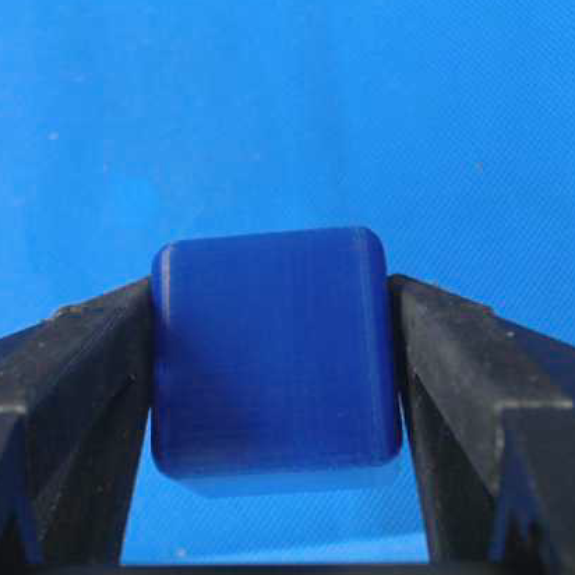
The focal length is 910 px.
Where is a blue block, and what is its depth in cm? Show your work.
Pixel: (277, 384)
Edge pixels: (154, 372), (390, 353)
Size in the image = √((390 − 154)² + (372 − 353)²) = 237 px
Real size ≈ 3.3 cm
Distance = focal length × real size ÷ size in the image = 910 × 3.3 ÷ 237 = 12.7 cm
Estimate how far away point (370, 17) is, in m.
0.250
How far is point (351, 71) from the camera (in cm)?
24.9
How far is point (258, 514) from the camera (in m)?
0.231
